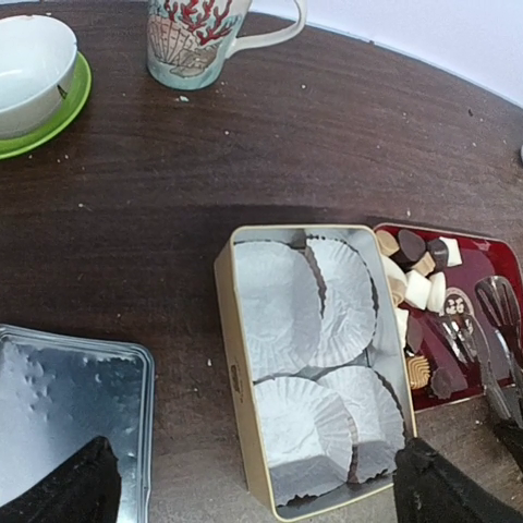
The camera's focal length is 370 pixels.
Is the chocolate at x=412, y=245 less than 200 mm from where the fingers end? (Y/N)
N
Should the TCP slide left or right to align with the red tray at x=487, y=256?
Right
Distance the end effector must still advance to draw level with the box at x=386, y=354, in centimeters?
Approx. 15.1 cm
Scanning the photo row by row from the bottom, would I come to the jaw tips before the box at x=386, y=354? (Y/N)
Y
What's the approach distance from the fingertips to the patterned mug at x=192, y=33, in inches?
Approx. 9.5 in
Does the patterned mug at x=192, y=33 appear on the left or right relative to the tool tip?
Left
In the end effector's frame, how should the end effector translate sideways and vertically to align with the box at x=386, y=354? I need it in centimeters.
Right: 9.8 cm and down: 7.7 cm
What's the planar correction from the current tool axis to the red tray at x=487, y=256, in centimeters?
Right: 27.5 cm and down: 5.0 cm
